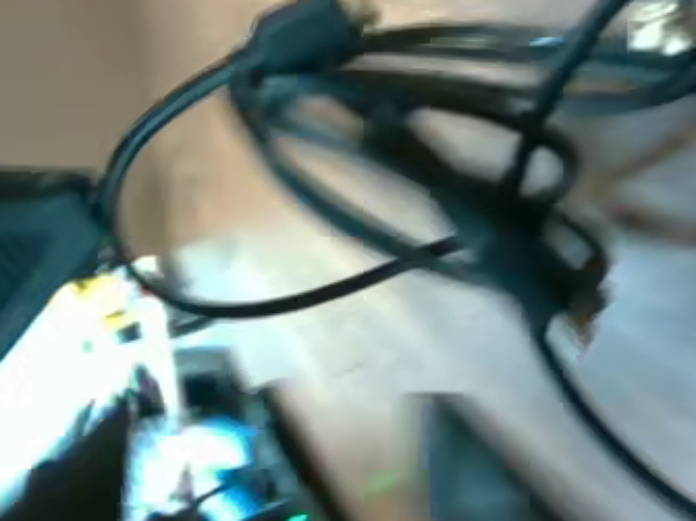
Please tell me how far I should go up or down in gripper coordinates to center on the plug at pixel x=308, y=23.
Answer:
39 millimeters up
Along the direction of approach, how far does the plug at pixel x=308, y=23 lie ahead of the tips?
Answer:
83 millimeters
